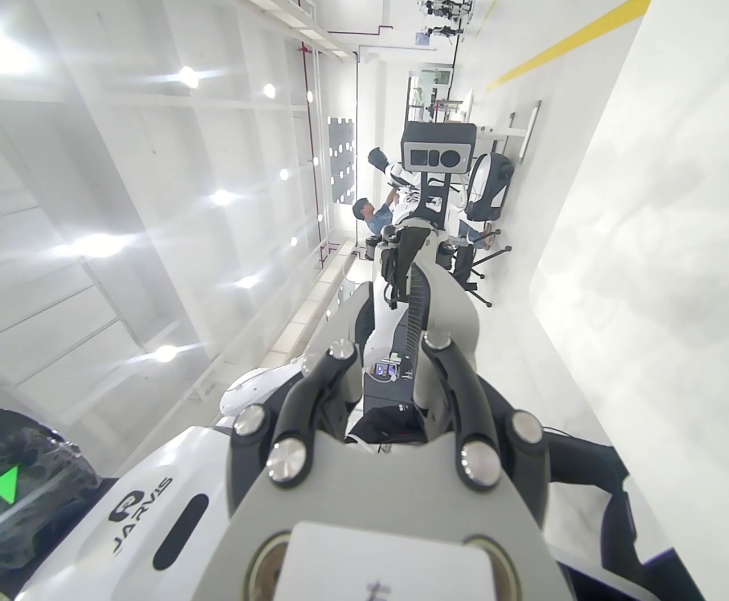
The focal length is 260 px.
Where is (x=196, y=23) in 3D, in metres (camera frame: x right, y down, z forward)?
(-2.541, -3.453, 3.397)

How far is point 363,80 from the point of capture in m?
5.827

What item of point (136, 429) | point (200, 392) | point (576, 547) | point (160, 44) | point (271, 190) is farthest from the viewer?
point (271, 190)

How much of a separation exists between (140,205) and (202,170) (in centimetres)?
99.7

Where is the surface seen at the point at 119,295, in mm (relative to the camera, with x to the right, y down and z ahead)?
(-3237, 170, 3092)

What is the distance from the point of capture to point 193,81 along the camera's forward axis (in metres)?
3.447

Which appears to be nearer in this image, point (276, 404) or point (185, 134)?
point (276, 404)

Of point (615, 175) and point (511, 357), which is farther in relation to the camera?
point (511, 357)

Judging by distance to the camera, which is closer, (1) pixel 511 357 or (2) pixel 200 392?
(1) pixel 511 357

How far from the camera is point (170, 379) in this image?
3.699 m

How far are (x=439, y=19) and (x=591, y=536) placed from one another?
25.779ft

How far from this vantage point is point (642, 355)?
0.824 ft

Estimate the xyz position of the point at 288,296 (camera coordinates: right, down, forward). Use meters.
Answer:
(-2.218, 0.343, 5.749)

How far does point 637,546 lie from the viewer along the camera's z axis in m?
0.548

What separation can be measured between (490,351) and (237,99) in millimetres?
5247

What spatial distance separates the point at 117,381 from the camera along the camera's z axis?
10.228 ft

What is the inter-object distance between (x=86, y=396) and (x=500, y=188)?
16.797ft

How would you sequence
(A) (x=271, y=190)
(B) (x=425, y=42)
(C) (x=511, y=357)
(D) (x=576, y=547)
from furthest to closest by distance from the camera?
(B) (x=425, y=42), (A) (x=271, y=190), (C) (x=511, y=357), (D) (x=576, y=547)

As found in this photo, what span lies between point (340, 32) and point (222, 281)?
591.7 cm

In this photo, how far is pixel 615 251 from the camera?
302 mm

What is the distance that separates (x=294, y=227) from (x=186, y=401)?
12.150ft

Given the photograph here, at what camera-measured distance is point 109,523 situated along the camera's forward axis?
298 mm

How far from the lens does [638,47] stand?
1.016ft
